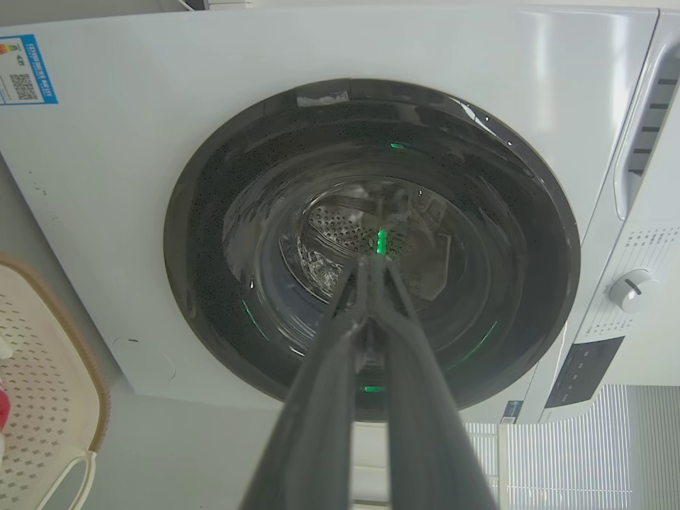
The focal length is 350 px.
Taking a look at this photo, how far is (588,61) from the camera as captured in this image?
280 mm

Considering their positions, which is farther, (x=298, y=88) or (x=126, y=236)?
(x=126, y=236)

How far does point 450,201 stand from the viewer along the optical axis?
366 mm

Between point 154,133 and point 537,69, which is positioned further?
point 154,133

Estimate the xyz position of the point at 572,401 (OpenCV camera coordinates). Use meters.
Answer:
(0.402, 0.255, 0.565)

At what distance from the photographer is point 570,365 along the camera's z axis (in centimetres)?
51.0

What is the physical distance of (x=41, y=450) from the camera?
0.454 meters

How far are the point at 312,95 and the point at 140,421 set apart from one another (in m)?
0.676

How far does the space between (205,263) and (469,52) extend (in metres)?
0.371

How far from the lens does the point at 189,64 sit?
0.350 metres

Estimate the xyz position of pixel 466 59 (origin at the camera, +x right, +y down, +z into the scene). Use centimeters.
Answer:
(11.3, -17.6, 29.6)

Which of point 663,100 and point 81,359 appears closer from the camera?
point 663,100

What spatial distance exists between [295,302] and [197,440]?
55.4 centimetres

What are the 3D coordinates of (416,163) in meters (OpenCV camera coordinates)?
(0.075, -0.091, 0.336)

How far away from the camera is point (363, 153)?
13.21 inches

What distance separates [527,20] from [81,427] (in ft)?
2.204

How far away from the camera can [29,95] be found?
0.406 metres

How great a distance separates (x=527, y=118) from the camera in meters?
0.309

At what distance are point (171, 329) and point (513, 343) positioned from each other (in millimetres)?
491

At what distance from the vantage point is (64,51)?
372 millimetres

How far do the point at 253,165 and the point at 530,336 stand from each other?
385 millimetres
